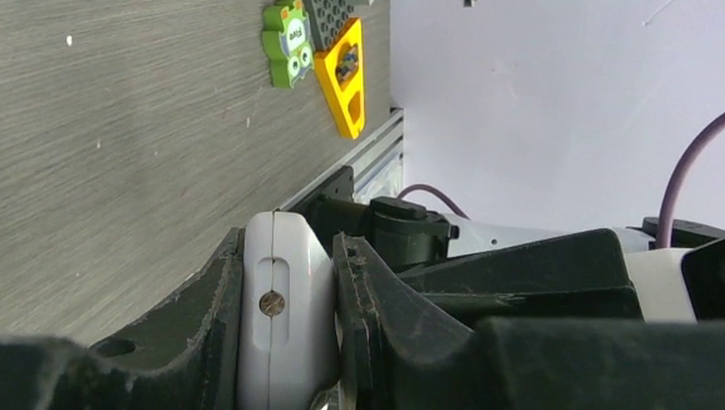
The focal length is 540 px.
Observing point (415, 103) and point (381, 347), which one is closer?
point (381, 347)

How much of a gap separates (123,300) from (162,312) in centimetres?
29.4

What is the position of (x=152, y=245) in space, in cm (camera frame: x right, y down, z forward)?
(-14.6, 2.8, 36.6)

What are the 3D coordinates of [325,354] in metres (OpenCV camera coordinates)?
(-0.007, 0.028, 0.105)

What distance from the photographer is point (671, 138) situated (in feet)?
2.34

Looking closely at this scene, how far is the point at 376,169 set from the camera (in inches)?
30.10

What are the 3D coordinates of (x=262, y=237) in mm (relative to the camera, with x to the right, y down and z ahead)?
(-21, 7, 114)

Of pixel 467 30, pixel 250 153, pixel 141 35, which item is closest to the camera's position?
pixel 141 35

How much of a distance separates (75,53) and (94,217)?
9.7cm

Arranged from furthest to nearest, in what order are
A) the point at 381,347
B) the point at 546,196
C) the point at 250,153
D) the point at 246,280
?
the point at 546,196 → the point at 250,153 → the point at 246,280 → the point at 381,347

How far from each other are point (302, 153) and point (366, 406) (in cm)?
48.2

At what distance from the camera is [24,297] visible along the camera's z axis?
0.911 feet

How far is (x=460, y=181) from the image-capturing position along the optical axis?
0.84 m

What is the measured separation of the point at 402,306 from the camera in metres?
0.09

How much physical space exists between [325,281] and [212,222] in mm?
333

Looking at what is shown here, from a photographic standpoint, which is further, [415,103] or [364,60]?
[415,103]

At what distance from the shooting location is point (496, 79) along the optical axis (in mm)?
753

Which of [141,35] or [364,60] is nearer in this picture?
[141,35]

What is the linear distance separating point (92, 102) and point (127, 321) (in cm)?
14.9

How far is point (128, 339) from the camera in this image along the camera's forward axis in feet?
0.24

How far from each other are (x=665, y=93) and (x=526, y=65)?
6.55 inches

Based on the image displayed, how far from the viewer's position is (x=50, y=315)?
29.6 cm

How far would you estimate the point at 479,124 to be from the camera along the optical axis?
0.79m
